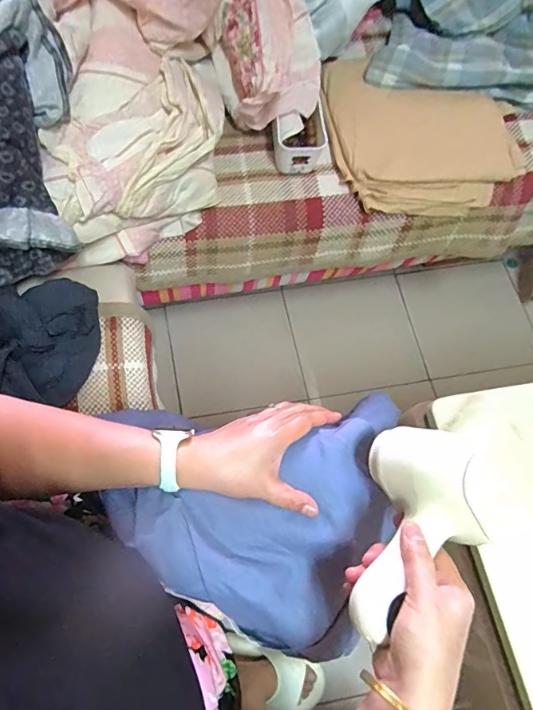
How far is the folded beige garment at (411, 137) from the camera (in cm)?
81.0
